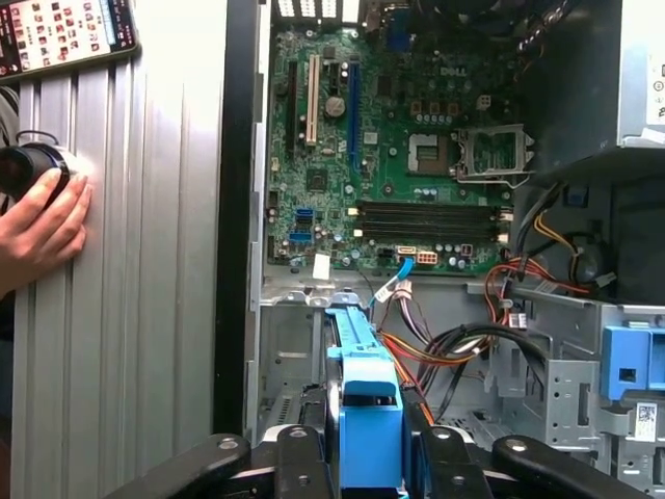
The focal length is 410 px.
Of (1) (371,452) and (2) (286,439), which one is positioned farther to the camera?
(1) (371,452)

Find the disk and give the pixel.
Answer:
[366, 399]

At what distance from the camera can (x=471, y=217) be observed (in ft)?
1.338

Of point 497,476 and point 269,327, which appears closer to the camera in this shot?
point 497,476

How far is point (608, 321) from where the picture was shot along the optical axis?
26.9cm

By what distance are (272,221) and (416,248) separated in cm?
14.4

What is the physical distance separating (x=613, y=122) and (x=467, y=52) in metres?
0.185

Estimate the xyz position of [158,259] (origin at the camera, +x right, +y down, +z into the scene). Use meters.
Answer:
(-0.184, 0.005, 0.433)

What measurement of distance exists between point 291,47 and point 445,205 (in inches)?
8.74

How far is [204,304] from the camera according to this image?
17.03 inches

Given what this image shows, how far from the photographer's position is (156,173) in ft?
1.417

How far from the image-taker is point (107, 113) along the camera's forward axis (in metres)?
0.432

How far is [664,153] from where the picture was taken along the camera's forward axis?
0.921 feet

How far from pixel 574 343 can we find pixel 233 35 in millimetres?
316

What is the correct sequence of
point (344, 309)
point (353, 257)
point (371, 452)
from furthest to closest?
point (353, 257) > point (344, 309) > point (371, 452)

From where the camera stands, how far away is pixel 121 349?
43.4cm

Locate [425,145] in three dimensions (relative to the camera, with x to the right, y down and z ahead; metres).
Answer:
(0.093, -0.110, 0.411)

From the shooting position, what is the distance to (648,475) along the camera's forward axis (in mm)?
275
